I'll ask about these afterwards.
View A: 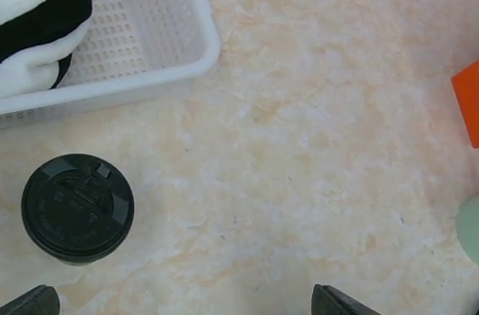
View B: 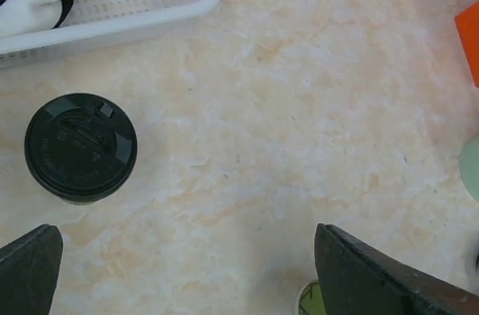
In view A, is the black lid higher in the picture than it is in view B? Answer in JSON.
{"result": "no"}
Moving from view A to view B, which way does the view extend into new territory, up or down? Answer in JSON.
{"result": "down"}
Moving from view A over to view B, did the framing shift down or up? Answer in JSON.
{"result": "down"}
